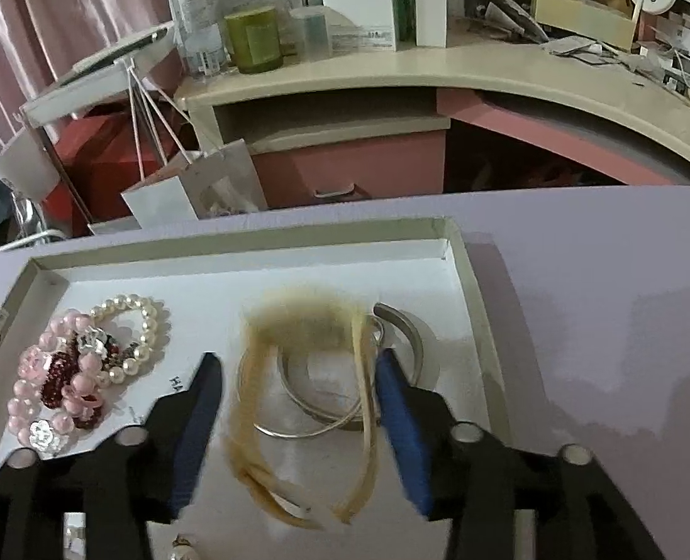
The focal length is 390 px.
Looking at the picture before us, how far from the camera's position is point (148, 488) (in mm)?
61

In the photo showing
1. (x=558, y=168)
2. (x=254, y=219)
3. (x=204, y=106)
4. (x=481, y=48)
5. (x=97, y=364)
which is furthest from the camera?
(x=558, y=168)

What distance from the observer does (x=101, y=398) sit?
17.1cm

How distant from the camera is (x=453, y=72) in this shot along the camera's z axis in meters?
0.457

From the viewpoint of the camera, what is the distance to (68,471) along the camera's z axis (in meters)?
0.061

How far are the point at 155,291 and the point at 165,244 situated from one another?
30 millimetres

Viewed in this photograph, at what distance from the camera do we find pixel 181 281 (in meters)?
0.224

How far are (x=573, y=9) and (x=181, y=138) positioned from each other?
2.439ft

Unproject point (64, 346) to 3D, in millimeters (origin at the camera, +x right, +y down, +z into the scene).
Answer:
(-168, 43, 188)

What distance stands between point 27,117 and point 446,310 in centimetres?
61.1

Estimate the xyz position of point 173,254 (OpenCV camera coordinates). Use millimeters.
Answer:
(-105, -15, 222)

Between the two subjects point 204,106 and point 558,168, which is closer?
point 204,106

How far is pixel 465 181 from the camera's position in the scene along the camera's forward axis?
0.806 m

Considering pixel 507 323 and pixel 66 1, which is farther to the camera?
pixel 66 1

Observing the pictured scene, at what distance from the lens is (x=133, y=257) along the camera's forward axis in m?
0.224

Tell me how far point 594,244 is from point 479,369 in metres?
0.132

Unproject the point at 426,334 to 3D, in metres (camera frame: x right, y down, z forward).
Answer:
(0.040, 0.027, 0.187)

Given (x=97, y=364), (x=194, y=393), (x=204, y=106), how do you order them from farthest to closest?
(x=204, y=106), (x=97, y=364), (x=194, y=393)

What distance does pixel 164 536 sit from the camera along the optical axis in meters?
0.128

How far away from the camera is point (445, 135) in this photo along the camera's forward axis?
56.9 cm

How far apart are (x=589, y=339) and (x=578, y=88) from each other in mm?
424

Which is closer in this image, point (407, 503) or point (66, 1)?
point (407, 503)

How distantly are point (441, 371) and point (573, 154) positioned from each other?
44.0cm
